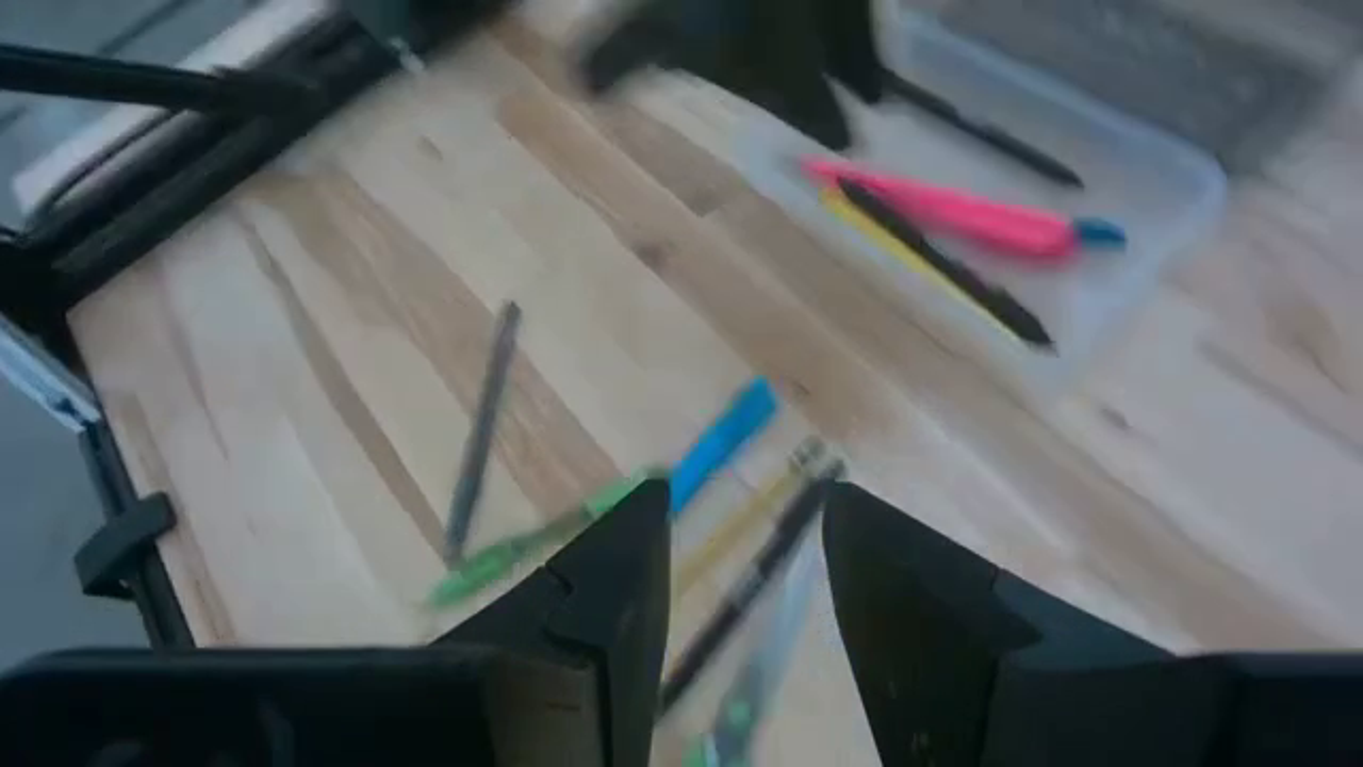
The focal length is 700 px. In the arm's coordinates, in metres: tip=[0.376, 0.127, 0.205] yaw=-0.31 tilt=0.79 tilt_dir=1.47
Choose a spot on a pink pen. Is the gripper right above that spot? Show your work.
Pink pen: at (1044, 237)
Where the gripper would land: (806, 624)
Gap right in the image ≈ 0.132 m
Gap up in the image ≈ 0.182 m
Image right, in the arm's axes = (cos(yaw), sin(yaw)) = (cos(-0.31), sin(-0.31)) = (0.952, -0.305)
Image up, in the arm's axes = (-sin(yaw), cos(yaw)) = (0.305, 0.952)
Move = gap right × image right + gap up × image up = 0.132 × (0.952, -0.305) + 0.182 × (0.305, 0.952) = (0.181, 0.133) m
Goal = tip + move = (0.376, 0.127) + (0.181, 0.133) = (0.557, 0.260) m
Distance to move = √(0.181² + 0.133²) = 0.225 m
Lined up (within 0.02 m)? 0.225 ≥ 0.02, so no
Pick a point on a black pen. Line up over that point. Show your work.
Black pen: at (916, 94)
Where the gripper would land: (806, 624)
Gap right in the image ≈ 0.086 m
Gap up in the image ≈ 0.298 m
Image right, in the arm's axes = (cos(yaw), sin(yaw)) = (cos(-0.31), sin(-0.31)) = (0.952, -0.305)
Image up, in the arm's axes = (-sin(yaw), cos(yaw)) = (0.305, 0.952)
Move = gap right × image right + gap up × image up = 0.086 × (0.952, -0.305) + 0.298 × (0.305, 0.952) = (0.173, 0.257) m
Goal = tip + move = (0.376, 0.127) + (0.173, 0.257) = (0.549, 0.384) m
Distance to move = √(0.173² + 0.257²) = 0.310 m
Already lined up (within 0.02 m)? 0.310 ≥ 0.02, so no
